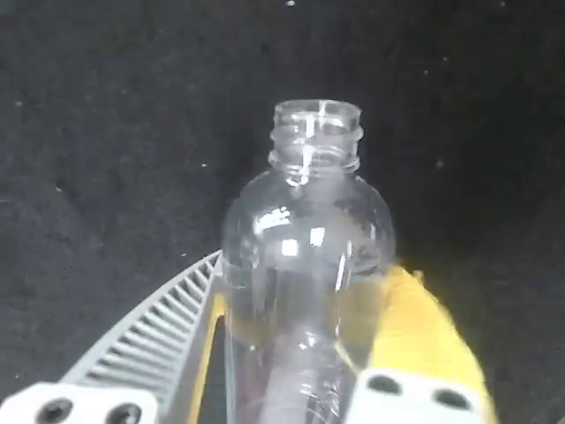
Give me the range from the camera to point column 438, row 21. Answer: I'd estimate 97 mm.
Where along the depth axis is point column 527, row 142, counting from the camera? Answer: Maybe 107 mm.
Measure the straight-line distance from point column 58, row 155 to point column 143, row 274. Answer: That's roughly 46 mm.
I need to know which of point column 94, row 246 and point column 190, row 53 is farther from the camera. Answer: The more distant is point column 94, row 246.
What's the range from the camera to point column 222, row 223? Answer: About 126 mm from the camera.
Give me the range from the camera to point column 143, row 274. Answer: Approximately 135 mm.
